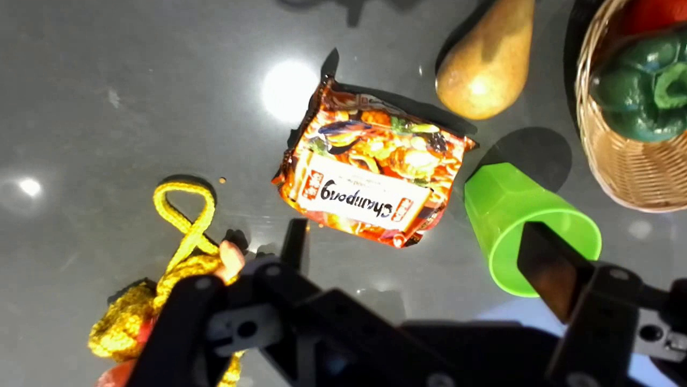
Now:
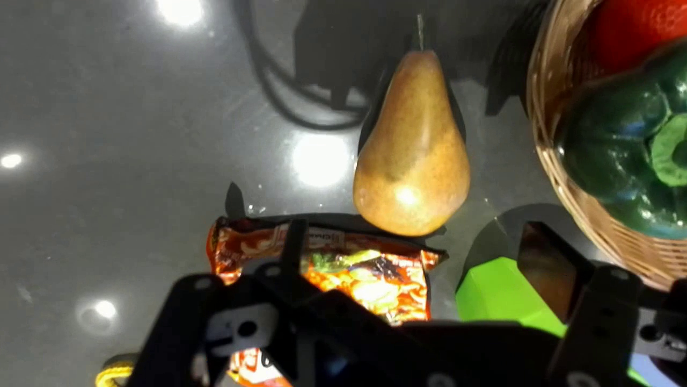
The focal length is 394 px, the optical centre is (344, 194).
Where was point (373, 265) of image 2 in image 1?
[430, 137]
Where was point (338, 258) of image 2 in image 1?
[409, 124]
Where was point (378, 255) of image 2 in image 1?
[436, 130]
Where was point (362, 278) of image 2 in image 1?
[417, 146]
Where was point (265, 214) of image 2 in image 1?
[350, 83]
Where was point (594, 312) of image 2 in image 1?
on the gripper
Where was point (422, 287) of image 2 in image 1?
[458, 162]
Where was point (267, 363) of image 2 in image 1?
[325, 197]
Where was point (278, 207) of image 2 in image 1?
[362, 80]
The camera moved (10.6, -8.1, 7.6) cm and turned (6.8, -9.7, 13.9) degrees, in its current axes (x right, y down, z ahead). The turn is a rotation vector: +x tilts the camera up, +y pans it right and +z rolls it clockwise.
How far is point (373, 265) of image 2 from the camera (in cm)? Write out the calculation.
Same point in image 1: (430, 137)
Lens distortion: small
Corrected for the turn = (430, 137) rotated by (-6.8, 9.7, -13.9) degrees = (489, 154)
Parallax in x = 489 − 373 = 116 px
Pixels from centre = 489 − 344 = 145 px
Depth = (focal length × move right − pixels from centre × move ahead) / parallax = (394 × 10.6 − 145 × 7.6) / 116 = (4176.4 − 1102) / 116 = 3074.4 / 116 = 26.5 cm
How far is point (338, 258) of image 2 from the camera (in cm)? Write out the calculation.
Same point in image 1: (409, 124)
Lens distortion: small
Corrected for the turn = (409, 124) rotated by (-6.8, 9.7, -13.9) degrees = (464, 147)
Parallax in x = 464 − 338 = 126 px
Pixels from centre = 464 − 344 = 120 px
Depth = (focal length × move right − pixels from centre × move ahead) / parallax = (394 × 10.6 − 120 × 7.6) / 126 = (4176.4 − 912) / 126 = 3264.4 / 126 = 25.9 cm
